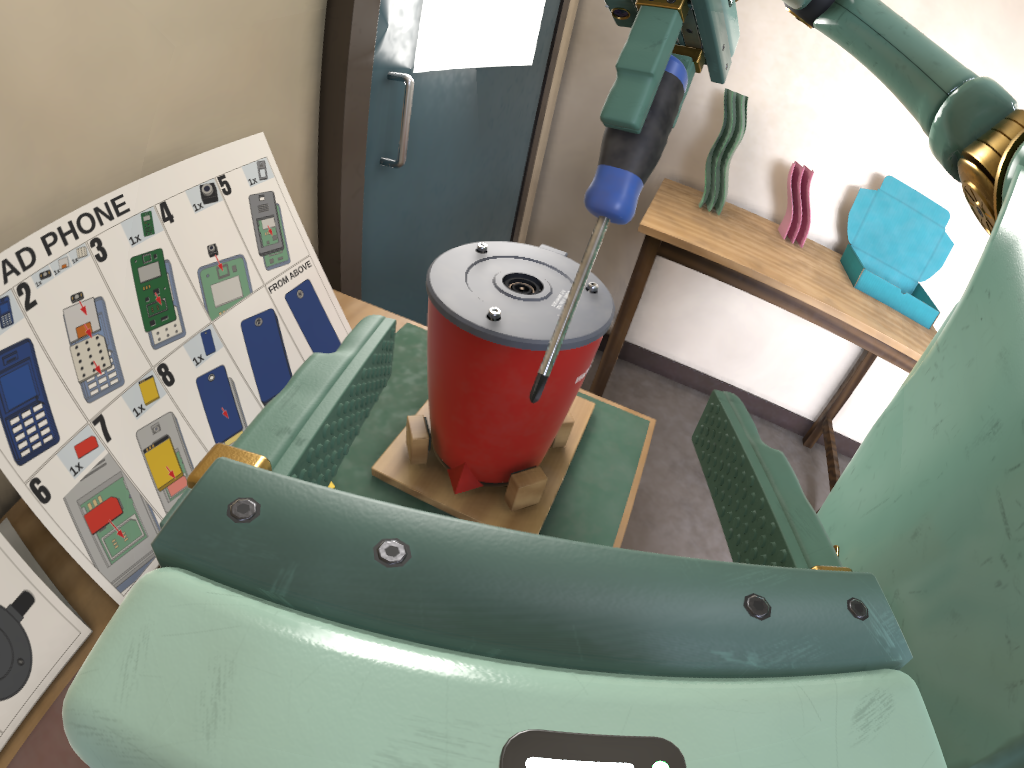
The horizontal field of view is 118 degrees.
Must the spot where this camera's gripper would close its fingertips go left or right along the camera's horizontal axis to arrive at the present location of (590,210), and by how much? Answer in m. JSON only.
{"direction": "right", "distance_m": 0.027}

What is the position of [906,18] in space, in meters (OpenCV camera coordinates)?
(1.248, -1.157, 0.914)

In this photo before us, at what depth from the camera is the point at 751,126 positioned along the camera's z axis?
1.375m

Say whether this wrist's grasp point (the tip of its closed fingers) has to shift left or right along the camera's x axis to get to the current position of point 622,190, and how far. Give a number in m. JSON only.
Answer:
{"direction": "right", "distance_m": 0.042}

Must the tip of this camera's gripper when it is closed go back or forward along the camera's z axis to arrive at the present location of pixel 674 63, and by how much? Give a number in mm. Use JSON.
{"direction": "forward", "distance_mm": 60}

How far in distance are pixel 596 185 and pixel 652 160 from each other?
0.032 m

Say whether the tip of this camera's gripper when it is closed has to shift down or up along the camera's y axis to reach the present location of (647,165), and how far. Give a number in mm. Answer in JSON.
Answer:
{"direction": "up", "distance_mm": 109}

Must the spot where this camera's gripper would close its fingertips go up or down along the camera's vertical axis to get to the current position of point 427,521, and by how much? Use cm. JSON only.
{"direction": "down", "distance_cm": 1.9}

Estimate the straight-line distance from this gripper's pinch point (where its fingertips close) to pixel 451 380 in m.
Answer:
0.253

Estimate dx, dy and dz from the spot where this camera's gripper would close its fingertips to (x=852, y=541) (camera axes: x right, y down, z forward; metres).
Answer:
(0.207, 0.102, 0.107)

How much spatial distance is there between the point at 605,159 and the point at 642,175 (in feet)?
0.066

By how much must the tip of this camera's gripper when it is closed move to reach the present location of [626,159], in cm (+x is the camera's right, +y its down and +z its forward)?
(4.4, -11.0, 7.3)

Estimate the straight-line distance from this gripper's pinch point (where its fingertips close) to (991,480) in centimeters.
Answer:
22.8

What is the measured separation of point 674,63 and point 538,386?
0.612 ft

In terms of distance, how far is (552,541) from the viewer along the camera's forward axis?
0.214 feet

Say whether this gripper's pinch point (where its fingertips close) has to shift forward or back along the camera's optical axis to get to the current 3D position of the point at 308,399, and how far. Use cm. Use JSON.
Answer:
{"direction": "back", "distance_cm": 5.1}

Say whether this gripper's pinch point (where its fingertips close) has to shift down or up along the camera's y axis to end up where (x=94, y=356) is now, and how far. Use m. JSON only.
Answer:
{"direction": "up", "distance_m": 0.022}

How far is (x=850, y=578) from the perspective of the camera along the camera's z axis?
0.217 feet

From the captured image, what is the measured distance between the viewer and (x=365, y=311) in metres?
0.692

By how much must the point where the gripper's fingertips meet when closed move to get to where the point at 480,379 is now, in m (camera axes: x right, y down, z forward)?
(-0.037, -0.003, 0.226)
